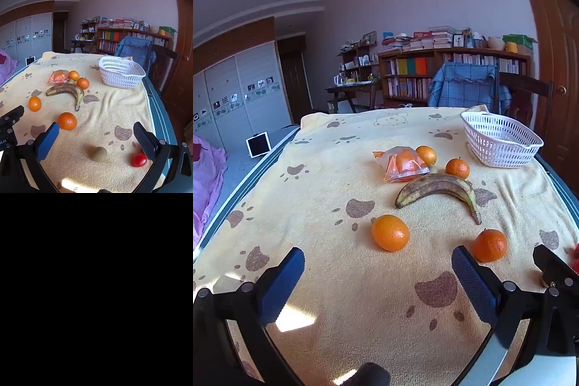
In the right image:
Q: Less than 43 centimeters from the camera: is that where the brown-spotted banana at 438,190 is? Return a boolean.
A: true
